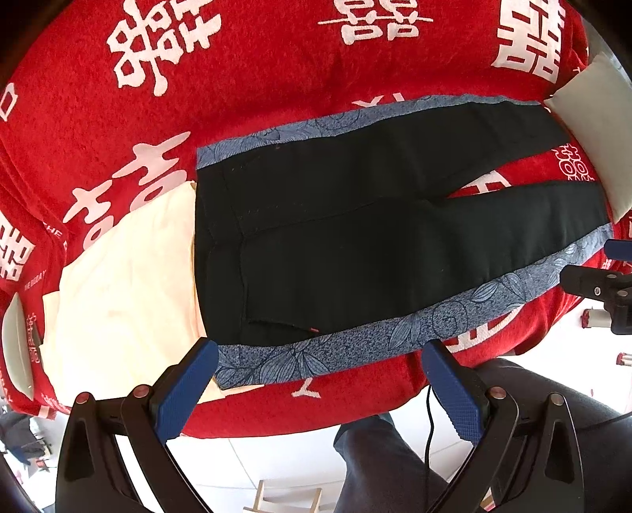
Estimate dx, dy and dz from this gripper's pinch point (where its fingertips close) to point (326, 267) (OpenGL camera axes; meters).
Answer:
(0.009, 0.037, -0.155)

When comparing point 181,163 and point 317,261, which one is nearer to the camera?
point 317,261

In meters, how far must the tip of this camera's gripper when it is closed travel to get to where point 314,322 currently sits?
0.15

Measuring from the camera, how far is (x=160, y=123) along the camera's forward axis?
0.30 m

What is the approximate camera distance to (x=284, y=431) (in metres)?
0.31

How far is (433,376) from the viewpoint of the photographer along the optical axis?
3.70 inches

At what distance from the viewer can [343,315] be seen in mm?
276

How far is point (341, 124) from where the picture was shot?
356 millimetres

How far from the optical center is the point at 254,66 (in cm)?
27.3

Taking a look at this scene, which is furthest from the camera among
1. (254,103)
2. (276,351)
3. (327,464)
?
(327,464)

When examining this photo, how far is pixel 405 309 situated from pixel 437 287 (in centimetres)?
4.8

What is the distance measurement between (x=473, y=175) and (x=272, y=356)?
0.38 meters

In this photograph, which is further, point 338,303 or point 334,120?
point 334,120

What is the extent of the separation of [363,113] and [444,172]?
0.568 ft

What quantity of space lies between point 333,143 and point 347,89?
0.455 feet

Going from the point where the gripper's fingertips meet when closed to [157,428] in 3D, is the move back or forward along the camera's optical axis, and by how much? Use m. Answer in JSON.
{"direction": "back", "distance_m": 0.078}

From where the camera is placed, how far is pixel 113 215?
372 millimetres

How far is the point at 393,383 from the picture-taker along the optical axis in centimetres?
29.1

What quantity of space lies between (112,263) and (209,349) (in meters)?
0.40

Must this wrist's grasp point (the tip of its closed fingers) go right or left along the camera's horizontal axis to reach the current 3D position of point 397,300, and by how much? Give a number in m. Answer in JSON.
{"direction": "right", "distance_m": 0.093}

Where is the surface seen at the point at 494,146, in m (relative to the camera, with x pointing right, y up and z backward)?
(0.302, 0.211, -0.297)

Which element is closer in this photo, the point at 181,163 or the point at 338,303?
the point at 338,303

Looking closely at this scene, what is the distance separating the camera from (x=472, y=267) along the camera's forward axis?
26.6 cm

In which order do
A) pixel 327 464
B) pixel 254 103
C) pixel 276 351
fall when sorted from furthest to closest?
pixel 327 464
pixel 254 103
pixel 276 351

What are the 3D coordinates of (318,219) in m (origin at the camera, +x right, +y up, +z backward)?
(0.000, 0.064, -0.304)

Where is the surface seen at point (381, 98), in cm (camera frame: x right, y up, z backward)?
(12.0, 32.2, -36.6)

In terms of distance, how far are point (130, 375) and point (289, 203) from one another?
38.6cm
